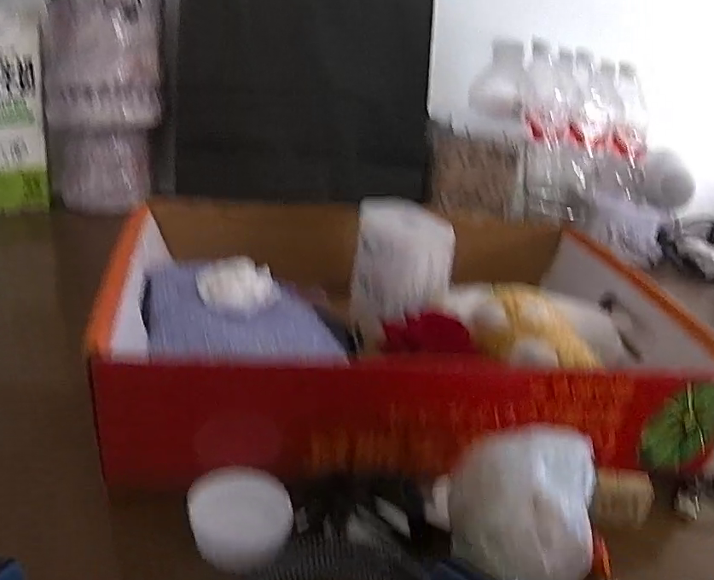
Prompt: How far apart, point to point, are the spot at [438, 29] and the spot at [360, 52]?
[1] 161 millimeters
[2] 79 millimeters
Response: 1

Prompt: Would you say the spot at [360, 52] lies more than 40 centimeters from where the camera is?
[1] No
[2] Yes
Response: 2

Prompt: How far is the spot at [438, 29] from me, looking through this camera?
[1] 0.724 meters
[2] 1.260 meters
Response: 1

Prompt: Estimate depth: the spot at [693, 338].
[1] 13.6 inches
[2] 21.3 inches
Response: 1

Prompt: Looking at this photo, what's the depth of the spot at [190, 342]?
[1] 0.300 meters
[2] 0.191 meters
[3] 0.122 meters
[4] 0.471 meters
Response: 1

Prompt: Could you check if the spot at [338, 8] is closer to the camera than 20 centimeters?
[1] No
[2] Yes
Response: 1

